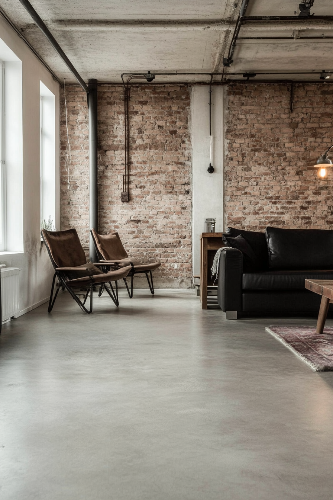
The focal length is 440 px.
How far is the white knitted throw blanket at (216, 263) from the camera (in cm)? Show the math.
Opposite edges: (227, 246), (211, 277)
True span ≈ 41.1 cm
Span in pixels = √((227 − 211)² + (277 − 246)²) = 35 px
Depth = focal length × true span / span in pixels = 440 × 41.1 / 35 = 516.7 cm
